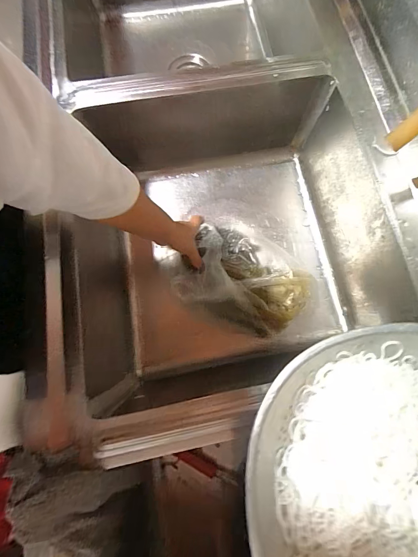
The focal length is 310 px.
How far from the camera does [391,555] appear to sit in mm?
342

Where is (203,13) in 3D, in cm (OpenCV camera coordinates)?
(-1.5, -74.4, 73.2)

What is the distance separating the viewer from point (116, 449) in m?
0.397

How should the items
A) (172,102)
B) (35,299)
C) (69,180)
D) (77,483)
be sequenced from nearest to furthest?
(69,180) < (77,483) < (172,102) < (35,299)

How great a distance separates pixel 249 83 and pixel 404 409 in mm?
499

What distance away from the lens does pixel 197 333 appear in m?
0.639

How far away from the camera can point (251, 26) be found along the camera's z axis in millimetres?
743

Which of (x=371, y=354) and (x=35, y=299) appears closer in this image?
(x=371, y=354)

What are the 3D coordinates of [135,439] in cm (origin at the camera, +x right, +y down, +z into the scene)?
(-8.4, 17.8, 40.0)

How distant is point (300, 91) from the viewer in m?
0.496

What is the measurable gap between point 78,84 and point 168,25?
48.7 cm

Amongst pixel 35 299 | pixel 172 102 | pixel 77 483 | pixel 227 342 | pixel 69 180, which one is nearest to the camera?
pixel 69 180

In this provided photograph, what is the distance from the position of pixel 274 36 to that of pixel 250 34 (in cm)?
12.0

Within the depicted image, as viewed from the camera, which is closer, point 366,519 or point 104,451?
point 366,519

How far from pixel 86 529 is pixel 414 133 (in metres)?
0.573

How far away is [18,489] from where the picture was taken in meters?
0.373

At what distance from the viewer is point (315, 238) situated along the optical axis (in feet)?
2.154

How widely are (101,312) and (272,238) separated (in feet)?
1.260

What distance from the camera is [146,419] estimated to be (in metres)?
0.402

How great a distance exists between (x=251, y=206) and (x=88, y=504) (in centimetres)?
55.3

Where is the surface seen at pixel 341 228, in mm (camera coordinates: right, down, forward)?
(263, -108, 582)

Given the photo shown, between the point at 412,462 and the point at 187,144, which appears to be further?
the point at 187,144

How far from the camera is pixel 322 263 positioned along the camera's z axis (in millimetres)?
649
